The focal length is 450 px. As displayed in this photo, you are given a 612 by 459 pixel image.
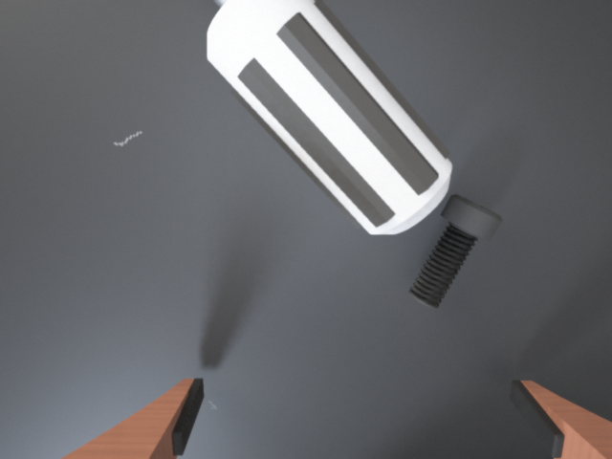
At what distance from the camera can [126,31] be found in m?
0.099

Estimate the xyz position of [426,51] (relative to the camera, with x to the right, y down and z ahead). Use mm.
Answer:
(26, -39, 99)

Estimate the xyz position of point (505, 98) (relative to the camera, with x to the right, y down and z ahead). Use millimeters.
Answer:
(45, -29, 102)

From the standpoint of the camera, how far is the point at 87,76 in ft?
0.331

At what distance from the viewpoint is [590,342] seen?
11.8 centimetres

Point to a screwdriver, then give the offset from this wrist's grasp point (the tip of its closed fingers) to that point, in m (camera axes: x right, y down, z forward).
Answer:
[331, 110], offset (-0.009, -0.062, -0.036)

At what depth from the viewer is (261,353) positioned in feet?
0.389

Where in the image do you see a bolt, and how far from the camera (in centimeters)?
[453,248], 10.2 centimeters

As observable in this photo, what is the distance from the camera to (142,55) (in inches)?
3.93

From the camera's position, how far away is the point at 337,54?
0.263 ft

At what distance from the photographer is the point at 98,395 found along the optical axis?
12.2cm

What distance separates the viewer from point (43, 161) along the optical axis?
0.106 metres
